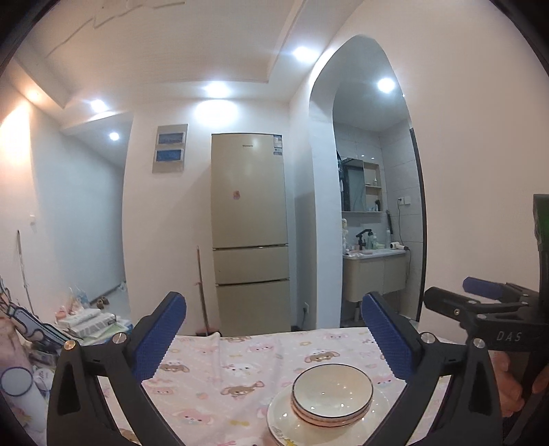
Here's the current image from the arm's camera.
For this image, is the camera closer to the washbasin near (374, 254) or not, when compared with the beige fridge near (250, 233)?
no
For this image, is the camera closer to the spot at pixel (255, 382) or not, when compared with the pink animal-print cloth near (233, 363)?
yes
For this image, is the camera closer to the spot at pixel (126, 217) or not, when compared with the spot at pixel (249, 373)?
no
For this image, is the camera closer to the spot at pixel (317, 337) or not, when compared with the spot at pixel (213, 368)?
no
For this image, is the camera closer to the spot at pixel (290, 65) or not, when compared with the spot at pixel (242, 85)?
yes
